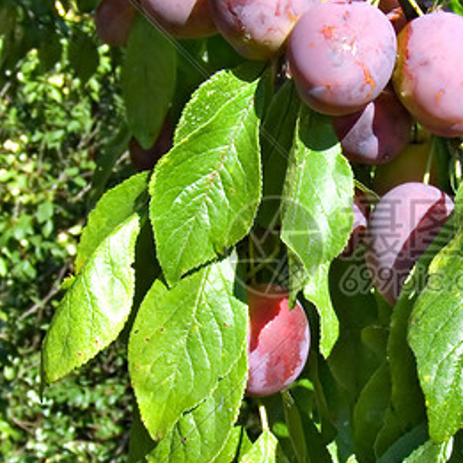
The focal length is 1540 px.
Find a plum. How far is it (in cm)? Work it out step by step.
Position in the image: (444, 73)
Edges: (431, 13), (460, 135)
Size in pixels = sqrt((460 - 431)^2 + (135 - 13)^2) = 125 px
Actual size: about 4.2 cm
Depth = focal length * actual size / size in pixels = 1540 * 4.2 / 125 = 51.7 cm
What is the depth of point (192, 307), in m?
0.518
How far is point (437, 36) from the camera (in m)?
0.512
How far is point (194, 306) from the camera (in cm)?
51.8
